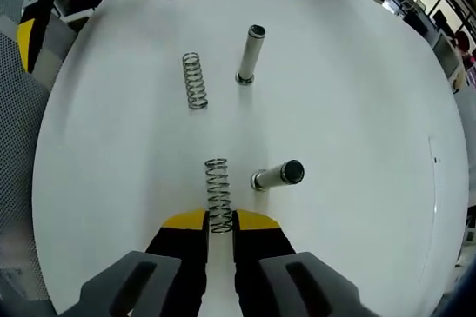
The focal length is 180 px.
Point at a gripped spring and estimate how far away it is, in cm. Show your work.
Position in the image: (216, 178)
Edges: (207, 196), (229, 195)
Apparent span = sqrt((229 - 207)^2 + (196 - 195)^2) = 22 px
True span: about 1.5 cm
Distance from the camera = focal length * true span / apparent span = 180 * 1.5 / 22 = 12.3 cm
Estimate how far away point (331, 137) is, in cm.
14.1
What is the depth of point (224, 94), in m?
0.152
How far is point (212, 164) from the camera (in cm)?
13.2
